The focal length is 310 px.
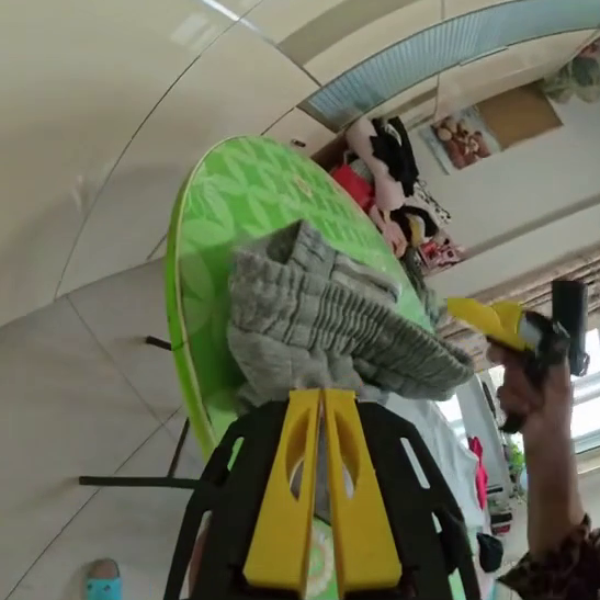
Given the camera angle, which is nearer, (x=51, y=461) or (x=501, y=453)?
(x=51, y=461)

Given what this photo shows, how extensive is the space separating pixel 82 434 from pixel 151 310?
0.761 metres

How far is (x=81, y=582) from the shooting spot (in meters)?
0.641

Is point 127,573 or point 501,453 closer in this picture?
point 127,573

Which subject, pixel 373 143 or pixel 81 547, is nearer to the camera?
pixel 81 547

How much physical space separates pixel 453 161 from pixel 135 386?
2.969 meters

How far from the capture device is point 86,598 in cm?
60.6

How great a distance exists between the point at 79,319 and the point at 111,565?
1.095 meters

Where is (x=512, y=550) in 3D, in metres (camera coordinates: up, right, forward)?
(-2.621, 2.498, 2.144)

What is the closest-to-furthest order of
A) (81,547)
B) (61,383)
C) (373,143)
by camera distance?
(81,547)
(61,383)
(373,143)

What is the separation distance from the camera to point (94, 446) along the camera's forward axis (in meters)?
1.023

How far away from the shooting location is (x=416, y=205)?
2.295 meters

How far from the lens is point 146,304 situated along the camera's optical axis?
5.249 feet

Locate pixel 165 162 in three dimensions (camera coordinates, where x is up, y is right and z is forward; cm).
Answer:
(47.1, -42.8, 93.9)

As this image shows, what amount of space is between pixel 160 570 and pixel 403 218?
8.793ft

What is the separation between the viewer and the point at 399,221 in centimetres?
234.9

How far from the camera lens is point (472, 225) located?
2599mm

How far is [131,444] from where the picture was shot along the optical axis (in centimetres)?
114.7

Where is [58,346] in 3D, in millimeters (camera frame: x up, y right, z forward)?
(-120, -1071, 1129)

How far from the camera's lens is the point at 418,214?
7.620 ft

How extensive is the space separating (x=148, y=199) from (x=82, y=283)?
57.4cm

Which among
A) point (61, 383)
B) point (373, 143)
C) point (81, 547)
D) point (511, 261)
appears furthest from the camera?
point (511, 261)

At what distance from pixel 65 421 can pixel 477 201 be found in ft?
10.788
